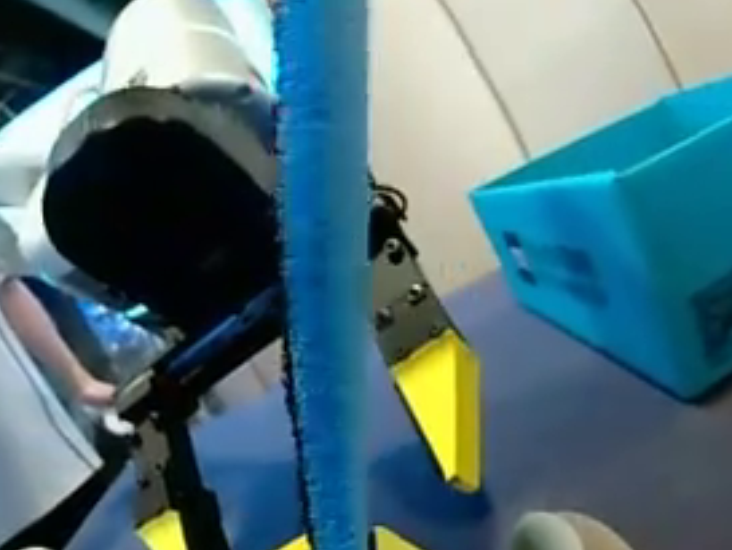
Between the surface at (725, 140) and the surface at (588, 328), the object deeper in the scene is the surface at (588, 328).
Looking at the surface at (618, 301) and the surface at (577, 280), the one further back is the surface at (577, 280).
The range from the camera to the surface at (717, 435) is 247 millimeters.
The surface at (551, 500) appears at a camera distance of 279 millimeters.
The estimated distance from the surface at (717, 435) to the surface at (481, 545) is 141 millimeters.
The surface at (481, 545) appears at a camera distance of 274 millimeters.
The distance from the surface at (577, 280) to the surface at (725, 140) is 160 millimeters.
